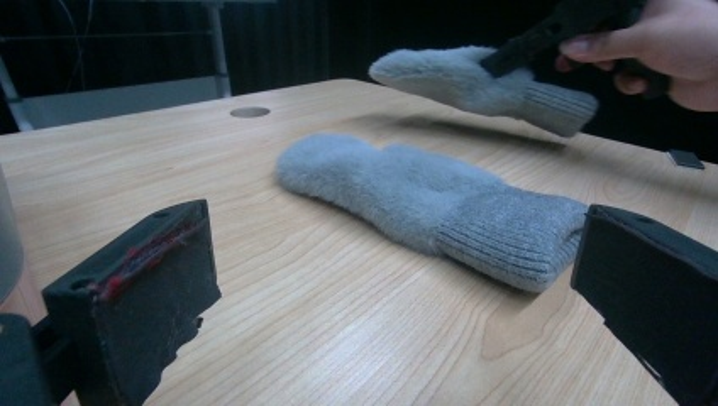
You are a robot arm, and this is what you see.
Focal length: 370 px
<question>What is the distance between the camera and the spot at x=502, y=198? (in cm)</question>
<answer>21.0</answer>
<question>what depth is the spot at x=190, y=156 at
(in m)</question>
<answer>0.338</answer>
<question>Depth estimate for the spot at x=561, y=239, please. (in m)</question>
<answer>0.182</answer>
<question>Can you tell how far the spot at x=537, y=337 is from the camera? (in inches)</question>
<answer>6.6</answer>
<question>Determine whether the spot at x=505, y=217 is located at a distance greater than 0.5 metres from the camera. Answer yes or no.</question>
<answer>no</answer>
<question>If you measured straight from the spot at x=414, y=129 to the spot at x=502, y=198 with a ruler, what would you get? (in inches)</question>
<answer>9.1</answer>
